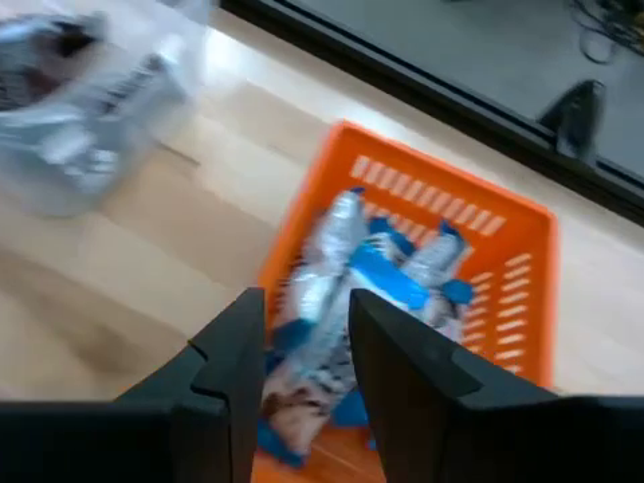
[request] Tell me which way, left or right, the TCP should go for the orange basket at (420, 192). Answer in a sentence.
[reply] Horizontally, the orange basket is offset from the gripper to the right.
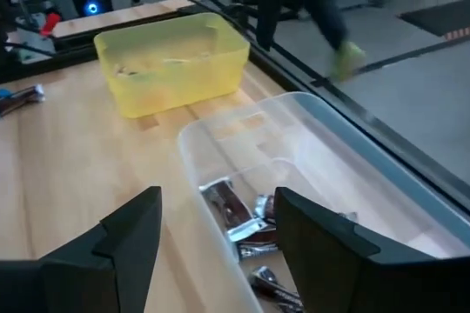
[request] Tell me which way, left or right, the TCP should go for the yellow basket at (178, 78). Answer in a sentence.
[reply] Horizontally, the yellow basket is offset from the gripper to the left.
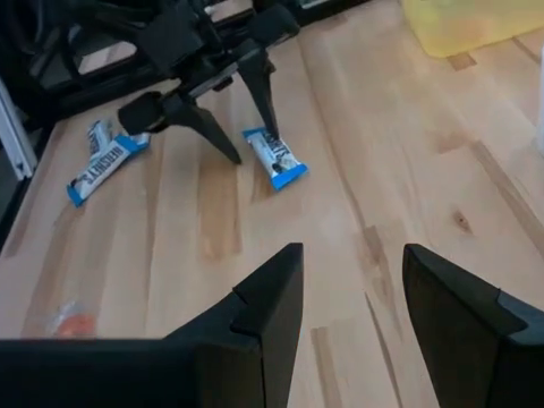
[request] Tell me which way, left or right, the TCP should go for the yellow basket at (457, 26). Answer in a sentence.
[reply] Horizontally, the yellow basket is offset from the gripper to the right.
